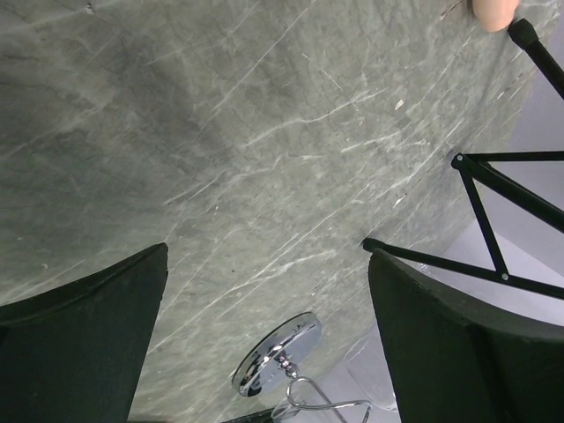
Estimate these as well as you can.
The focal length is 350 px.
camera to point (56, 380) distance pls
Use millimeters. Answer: 76 mm
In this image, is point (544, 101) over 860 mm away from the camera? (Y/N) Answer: N
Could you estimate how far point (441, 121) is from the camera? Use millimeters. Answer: 374 mm
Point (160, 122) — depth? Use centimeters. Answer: 15.9 cm
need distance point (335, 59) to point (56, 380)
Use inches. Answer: 8.0 in
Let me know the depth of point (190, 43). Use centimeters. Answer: 14.6 cm
